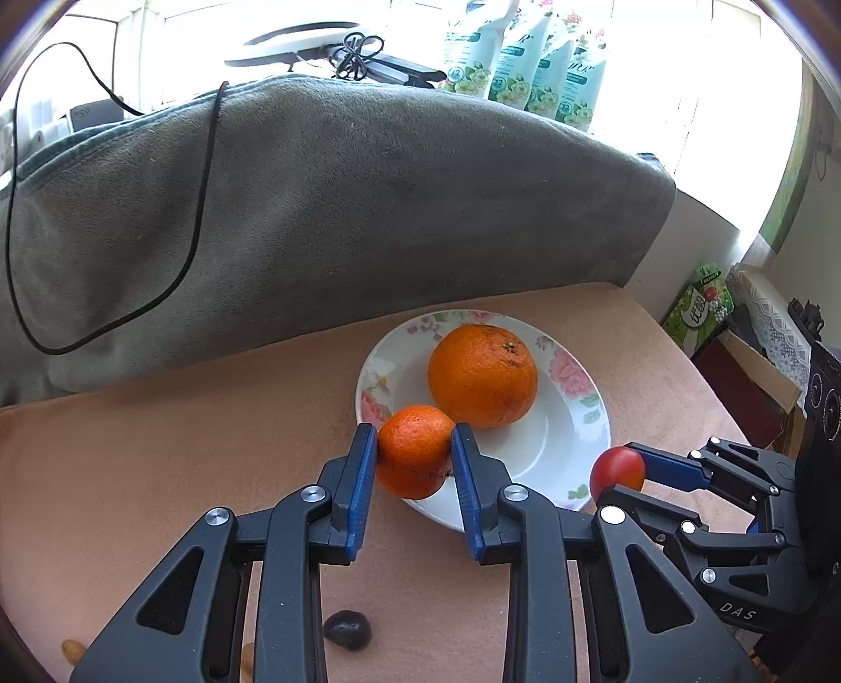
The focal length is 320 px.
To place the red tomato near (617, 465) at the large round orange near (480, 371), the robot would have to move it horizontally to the left in the image.
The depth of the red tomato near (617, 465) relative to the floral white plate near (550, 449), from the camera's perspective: closer.
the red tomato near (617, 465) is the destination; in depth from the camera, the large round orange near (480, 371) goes closer
